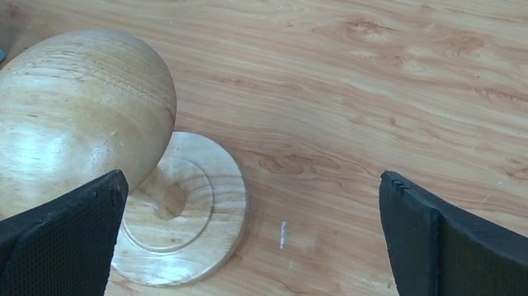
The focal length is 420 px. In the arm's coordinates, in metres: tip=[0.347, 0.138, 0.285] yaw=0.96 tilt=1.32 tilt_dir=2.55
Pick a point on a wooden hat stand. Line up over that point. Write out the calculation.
Wooden hat stand: at (69, 116)
Going straight down, the gripper lands at: (286, 276)
Gap right in the image ≈ -0.100 m
Gap up in the image ≈ 0.051 m
Image right, in the arm's axes = (cos(yaw), sin(yaw)) = (cos(0.96), sin(0.96)) = (0.574, 0.819)
Image up, in the arm's axes = (-sin(yaw), cos(yaw)) = (-0.819, 0.574)
Move = gap right * image right + gap up * image up = -0.100 * (0.574, 0.819) + 0.051 * (-0.819, 0.574) = (-0.099, -0.053) m
Target = tip + move = (0.347, 0.138) + (-0.099, -0.053) = (0.248, 0.085) m
Length of the move = sqrt((-0.099)^2 + (-0.053)^2) = 0.112 m
Already lined up (within 0.02 m)? 0.112 >= 0.02, so no
